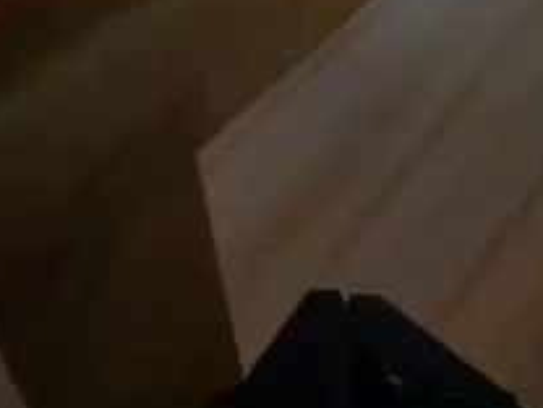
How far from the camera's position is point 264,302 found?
24.1cm

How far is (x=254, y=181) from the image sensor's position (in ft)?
0.91

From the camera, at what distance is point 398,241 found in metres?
0.25

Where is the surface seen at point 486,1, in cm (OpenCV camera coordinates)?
(8.7, -8.2, 34.0)

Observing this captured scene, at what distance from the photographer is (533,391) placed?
0.690 ft

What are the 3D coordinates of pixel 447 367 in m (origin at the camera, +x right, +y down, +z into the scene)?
(0.018, 0.016, 0.084)

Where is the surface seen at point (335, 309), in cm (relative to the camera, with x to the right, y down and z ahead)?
(0.8, 1.3, 10.0)

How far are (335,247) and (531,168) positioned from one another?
7.0 centimetres

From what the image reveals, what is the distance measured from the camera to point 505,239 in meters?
0.25

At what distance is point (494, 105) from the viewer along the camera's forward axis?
0.957 feet

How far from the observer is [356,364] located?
0.09 metres

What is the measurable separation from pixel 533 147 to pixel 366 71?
7.0cm

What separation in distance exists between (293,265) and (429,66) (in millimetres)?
106

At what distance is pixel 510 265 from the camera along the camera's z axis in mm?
240

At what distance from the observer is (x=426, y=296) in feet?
0.77
